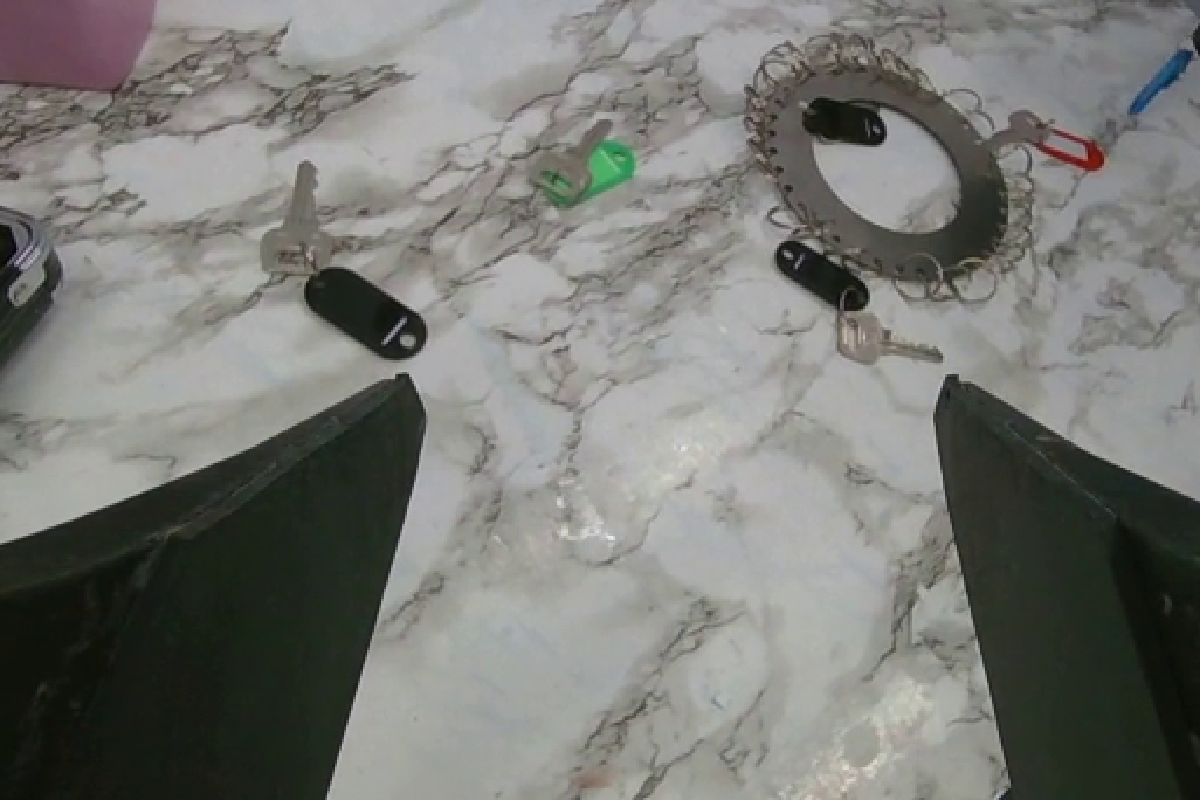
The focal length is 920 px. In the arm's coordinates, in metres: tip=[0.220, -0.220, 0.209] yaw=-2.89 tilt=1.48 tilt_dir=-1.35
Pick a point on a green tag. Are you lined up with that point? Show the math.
Green tag: at (611, 162)
Where the gripper would land if lowered straight down: (512, 663)
Offset right in the image ≈ 0.018 m
Offset up in the image ≈ 0.217 m
Image right, in the arm's axes = (cos(yaw), sin(yaw)) = (cos(-2.89), sin(-2.89)) = (-0.969, -0.249)
Image up, in the arm's axes = (-sin(yaw), cos(yaw)) = (0.249, -0.969)
Move = offset right * image right + offset up * image up = 0.018 * (-0.969, -0.249) + 0.217 * (0.249, -0.969) = (0.037, -0.215) m
New position = tip + move = (0.220, -0.220) + (0.037, -0.215) = (0.257, -0.435) m
Length of the move = sqrt(0.037^2 + (-0.215)^2) = 0.218 m
Lined up (within 0.02 m)? 0.218 >= 0.02, so no
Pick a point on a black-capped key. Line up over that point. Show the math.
Black-capped key: at (826, 279)
Where the gripper would land if lowered straight down: (512, 663)
Offset right in the image ≈ 0.121 m
Offset up in the image ≈ 0.174 m
Image right, in the arm's axes = (cos(yaw), sin(yaw)) = (cos(-2.89), sin(-2.89)) = (-0.969, -0.249)
Image up, in the arm's axes = (-sin(yaw), cos(yaw)) = (0.249, -0.969)
Move = offset right * image right + offset up * image up = 0.121 * (-0.969, -0.249) + 0.174 * (0.249, -0.969) = (-0.074, -0.199) m
New position = tip + move = (0.220, -0.220) + (-0.074, -0.199) = (0.146, -0.419) m
Length of the move = sqrt((-0.074)^2 + (-0.199)^2) = 0.212 m
Lined up already (within 0.02 m)? 0.212 >= 0.02, so no
